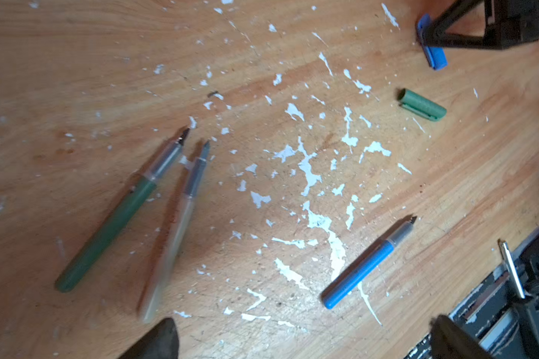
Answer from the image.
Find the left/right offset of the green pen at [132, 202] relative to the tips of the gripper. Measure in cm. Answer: 11 cm left or so.
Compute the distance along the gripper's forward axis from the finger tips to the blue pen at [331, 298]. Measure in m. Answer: Approximately 0.09 m.
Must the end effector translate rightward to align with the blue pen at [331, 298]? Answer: yes
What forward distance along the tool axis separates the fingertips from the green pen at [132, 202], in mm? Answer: The green pen at [132, 202] is 89 mm ahead.
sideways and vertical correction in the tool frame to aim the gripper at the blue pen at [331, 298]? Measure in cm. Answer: It's 3 cm right and 9 cm down in the gripper's frame.
